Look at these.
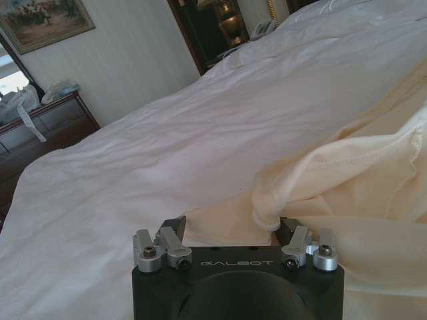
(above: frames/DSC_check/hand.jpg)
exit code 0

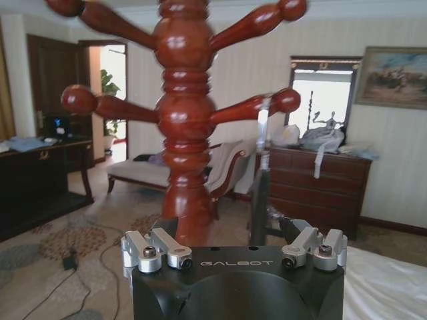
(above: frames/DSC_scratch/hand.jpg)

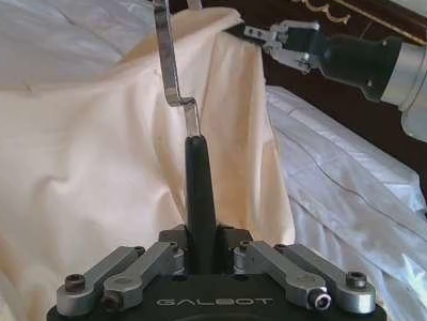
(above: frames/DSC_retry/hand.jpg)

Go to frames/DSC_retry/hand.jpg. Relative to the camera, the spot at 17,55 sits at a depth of 69.4 centimetres.
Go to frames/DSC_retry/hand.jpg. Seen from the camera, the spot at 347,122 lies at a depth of 186.5 centimetres.
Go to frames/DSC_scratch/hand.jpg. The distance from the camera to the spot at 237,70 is 337.5 centimetres.
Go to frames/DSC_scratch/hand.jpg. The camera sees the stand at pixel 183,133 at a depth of 34.8 centimetres.
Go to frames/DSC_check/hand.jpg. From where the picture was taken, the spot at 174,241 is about 14.9 centimetres away.
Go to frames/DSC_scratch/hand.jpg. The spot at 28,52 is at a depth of 341.7 centimetres.
